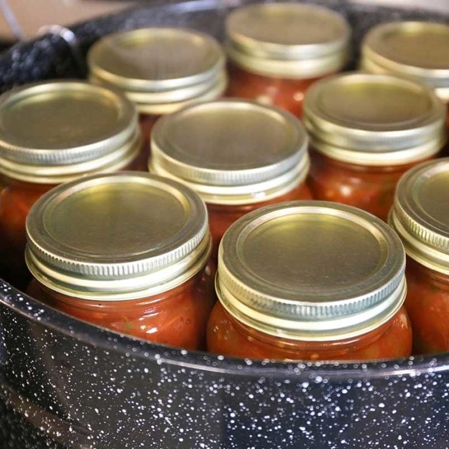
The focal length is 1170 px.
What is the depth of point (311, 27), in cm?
62.9
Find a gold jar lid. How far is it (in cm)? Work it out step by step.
Position in the image: (311, 271)
Edge pixels: (218, 267), (403, 275)
Span in pixels = sqrt((403 - 218)^2 + (275 - 267)^2) = 185 px
Real span ≈ 7.1 cm
Depth = focal length * real span / span in pixels = 1170 * 7.1 / 185 = 44.9 cm
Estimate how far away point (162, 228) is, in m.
0.473
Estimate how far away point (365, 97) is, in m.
0.569
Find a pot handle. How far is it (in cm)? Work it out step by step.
Position in the image: (69, 41)
Edge pixels: (49, 25), (86, 72)
Span in pixels = sqrt((86 - 49)^2 + (72 - 25)^2) = 60 px
Real span ≈ 3.1 cm
Depth = focal length * real span / span in pixels = 1170 * 3.1 / 60 = 60.5 cm
